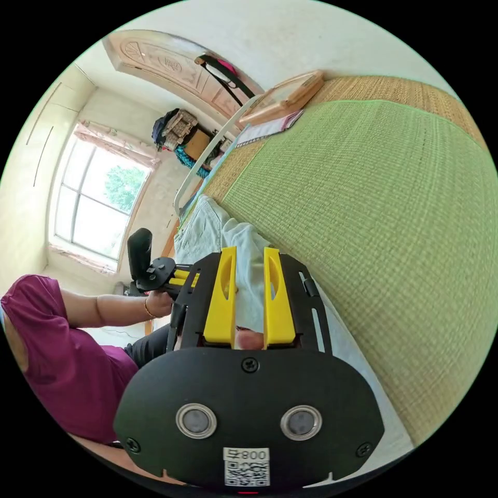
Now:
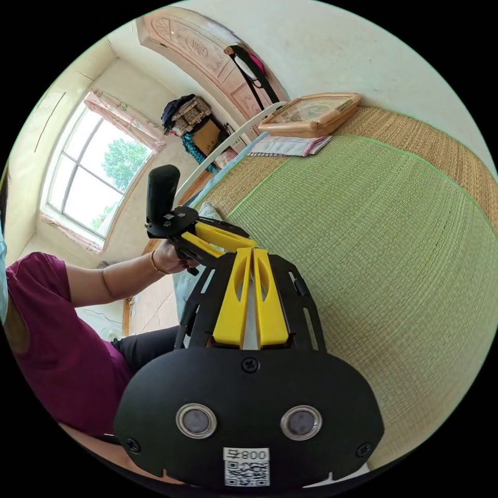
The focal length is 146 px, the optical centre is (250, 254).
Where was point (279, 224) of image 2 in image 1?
[267, 189]
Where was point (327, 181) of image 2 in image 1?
[303, 143]
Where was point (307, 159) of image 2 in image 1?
[285, 133]
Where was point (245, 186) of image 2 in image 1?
[235, 172]
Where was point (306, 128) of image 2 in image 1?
[278, 108]
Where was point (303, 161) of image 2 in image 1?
[281, 135]
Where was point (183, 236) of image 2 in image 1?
moved
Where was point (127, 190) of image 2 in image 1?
[132, 210]
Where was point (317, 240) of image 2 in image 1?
[302, 189]
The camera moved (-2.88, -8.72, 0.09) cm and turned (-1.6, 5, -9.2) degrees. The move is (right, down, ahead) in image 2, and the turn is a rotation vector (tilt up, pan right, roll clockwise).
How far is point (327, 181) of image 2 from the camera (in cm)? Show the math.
Same point in image 1: (303, 143)
Lens distortion: too large to triangulate
Depth: about 27.9 cm
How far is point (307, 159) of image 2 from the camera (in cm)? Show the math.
Same point in image 1: (285, 133)
Lens distortion: too large to triangulate
Depth: about 34.0 cm
